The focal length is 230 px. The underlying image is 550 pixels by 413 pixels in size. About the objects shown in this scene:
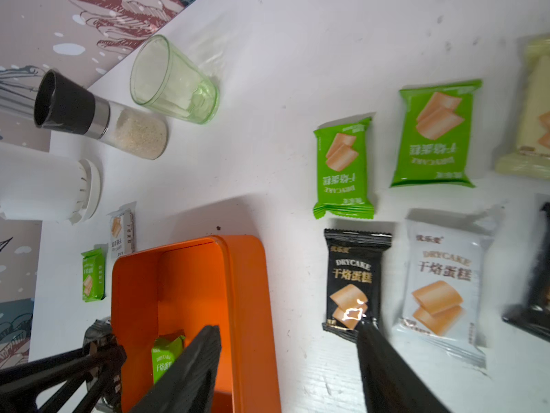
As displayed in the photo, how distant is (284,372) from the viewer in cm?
22.3

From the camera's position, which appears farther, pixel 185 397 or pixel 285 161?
pixel 285 161

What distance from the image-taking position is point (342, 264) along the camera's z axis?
18.9 cm

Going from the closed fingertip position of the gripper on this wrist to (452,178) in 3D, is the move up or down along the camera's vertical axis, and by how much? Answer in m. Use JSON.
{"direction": "up", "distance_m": 0.068}

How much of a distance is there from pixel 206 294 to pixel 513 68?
0.340m

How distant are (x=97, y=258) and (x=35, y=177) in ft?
0.475

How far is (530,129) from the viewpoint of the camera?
138 mm

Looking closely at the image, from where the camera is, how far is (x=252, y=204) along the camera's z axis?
0.863 feet

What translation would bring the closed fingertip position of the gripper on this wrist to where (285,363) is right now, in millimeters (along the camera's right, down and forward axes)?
(5, 91, 129)

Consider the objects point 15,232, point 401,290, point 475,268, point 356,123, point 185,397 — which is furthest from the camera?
point 15,232

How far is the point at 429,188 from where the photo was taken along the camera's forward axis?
0.176 meters

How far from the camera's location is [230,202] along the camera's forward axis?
281 mm

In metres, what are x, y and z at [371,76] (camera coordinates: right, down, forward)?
(0.089, -0.111, 0.208)

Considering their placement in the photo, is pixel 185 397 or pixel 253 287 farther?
pixel 253 287

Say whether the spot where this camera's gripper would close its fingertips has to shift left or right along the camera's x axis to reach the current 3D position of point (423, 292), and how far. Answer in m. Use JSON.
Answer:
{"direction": "right", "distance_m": 0.100}

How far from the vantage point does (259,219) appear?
0.842ft

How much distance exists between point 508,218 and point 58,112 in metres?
0.415

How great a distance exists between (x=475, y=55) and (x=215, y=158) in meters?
0.271

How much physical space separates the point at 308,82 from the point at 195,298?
0.876 ft

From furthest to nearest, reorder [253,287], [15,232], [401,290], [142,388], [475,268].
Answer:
[15,232]
[142,388]
[253,287]
[401,290]
[475,268]

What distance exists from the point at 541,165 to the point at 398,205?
8.4 cm

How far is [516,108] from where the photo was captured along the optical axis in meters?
0.153

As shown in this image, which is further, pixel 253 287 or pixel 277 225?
pixel 277 225

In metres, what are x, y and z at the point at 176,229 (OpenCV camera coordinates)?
(-0.134, 0.030, 0.327)

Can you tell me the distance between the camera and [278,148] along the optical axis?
0.253m

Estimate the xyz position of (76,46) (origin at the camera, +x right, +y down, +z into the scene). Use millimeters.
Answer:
(-394, -297, 476)

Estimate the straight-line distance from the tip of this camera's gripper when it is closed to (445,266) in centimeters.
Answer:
12.8
